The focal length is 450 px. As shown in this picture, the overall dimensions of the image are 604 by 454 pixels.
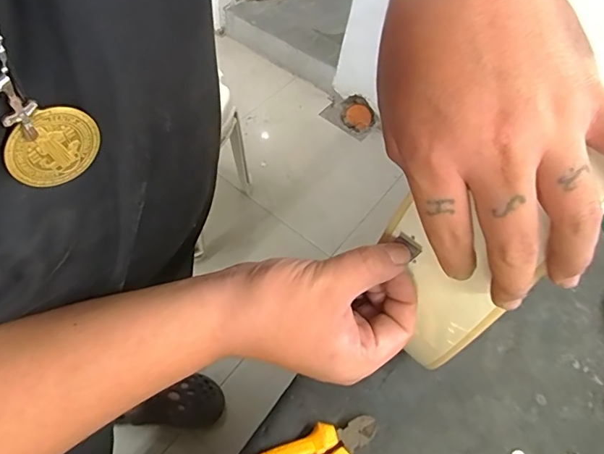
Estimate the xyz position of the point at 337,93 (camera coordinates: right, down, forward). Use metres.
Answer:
(0.140, -0.538, 1.772)

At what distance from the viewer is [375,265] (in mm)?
278

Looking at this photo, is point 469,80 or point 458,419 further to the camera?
point 458,419

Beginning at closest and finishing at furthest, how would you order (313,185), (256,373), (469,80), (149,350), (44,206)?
(469,80) → (44,206) → (149,350) → (256,373) → (313,185)

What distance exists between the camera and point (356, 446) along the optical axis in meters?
0.455

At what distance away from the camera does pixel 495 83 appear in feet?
0.620

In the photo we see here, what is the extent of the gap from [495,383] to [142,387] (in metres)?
0.397

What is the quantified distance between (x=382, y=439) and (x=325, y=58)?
152.7cm

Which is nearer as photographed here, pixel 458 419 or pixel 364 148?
pixel 458 419

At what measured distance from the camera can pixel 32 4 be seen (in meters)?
0.165

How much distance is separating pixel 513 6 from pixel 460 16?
2.2cm

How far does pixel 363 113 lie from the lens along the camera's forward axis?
5.808 ft

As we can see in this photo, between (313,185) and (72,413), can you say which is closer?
(72,413)

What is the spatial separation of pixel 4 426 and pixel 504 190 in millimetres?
266

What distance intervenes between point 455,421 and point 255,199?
1.083 m

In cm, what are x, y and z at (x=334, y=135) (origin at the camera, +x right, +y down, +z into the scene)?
(12.2, -35.6, 171.2)

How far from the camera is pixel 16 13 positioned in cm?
16.4

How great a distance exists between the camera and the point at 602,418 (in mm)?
512

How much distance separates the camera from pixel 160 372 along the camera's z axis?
0.268 m

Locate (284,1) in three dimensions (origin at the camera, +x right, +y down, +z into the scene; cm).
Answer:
(-7.6, -97.6, 186.4)

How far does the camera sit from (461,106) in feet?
0.632

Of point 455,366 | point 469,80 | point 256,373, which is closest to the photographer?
point 469,80

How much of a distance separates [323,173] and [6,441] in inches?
56.88
